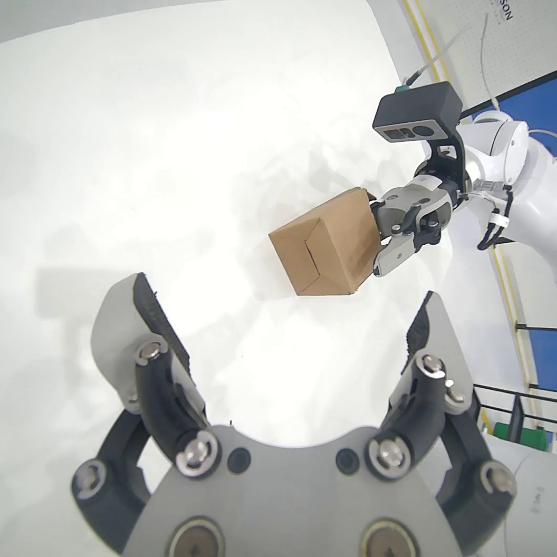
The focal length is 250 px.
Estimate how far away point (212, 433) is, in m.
0.060
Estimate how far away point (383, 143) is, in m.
0.441
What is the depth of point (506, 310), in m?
3.045
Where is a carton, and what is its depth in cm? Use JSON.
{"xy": [319, 247], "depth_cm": 24.1}
